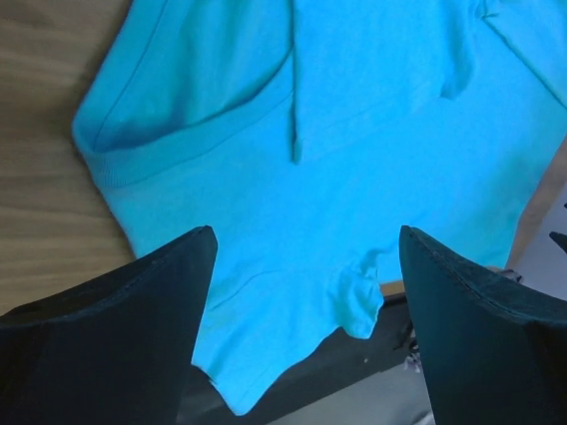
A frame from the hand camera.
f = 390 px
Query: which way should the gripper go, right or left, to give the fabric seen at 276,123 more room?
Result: right
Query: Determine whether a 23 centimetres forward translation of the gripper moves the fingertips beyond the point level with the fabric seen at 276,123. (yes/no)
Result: yes
